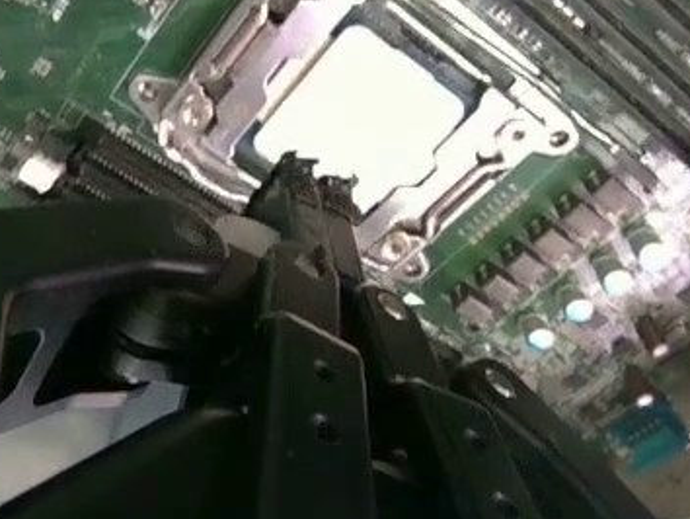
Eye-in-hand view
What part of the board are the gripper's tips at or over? The edge of the metal processor socket
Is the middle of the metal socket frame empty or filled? It is filled by a bright, flat plate.
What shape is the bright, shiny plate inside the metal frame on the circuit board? Roughly square with rounded corners
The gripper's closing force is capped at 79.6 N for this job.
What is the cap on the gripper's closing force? 79.6 N
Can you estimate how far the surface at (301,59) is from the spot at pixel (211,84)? Close to 2.4 cm.
